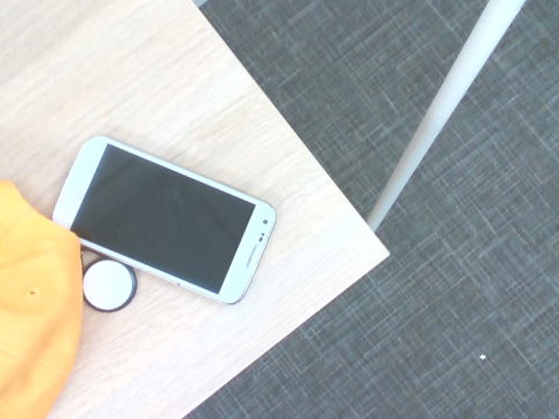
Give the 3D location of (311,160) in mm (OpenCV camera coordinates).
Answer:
(22, -34, 472)

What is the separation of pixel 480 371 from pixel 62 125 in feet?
3.150

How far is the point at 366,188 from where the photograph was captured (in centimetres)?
128.3

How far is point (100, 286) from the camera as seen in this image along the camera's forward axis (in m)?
0.461

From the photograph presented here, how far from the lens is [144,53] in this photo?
0.476 meters

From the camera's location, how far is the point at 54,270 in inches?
16.75

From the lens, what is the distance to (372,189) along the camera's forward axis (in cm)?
128.3

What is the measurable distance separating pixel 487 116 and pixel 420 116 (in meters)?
0.119

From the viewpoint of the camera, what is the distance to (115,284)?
0.462 meters

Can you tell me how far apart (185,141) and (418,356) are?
34.19 inches

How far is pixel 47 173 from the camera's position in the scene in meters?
0.474

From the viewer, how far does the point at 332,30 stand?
130.0 centimetres

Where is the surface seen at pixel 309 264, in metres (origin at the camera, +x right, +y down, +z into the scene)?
(0.020, 0.037, 0.468)

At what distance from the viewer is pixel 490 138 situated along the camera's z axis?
1248mm

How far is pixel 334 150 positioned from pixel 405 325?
0.342 m

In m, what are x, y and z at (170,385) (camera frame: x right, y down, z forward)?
(-0.072, 0.116, 0.468)

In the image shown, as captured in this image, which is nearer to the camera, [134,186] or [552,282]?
[134,186]

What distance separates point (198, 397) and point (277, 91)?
0.905m

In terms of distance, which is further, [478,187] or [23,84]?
[478,187]

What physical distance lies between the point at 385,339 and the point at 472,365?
15.8 cm

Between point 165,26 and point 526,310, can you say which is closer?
point 165,26
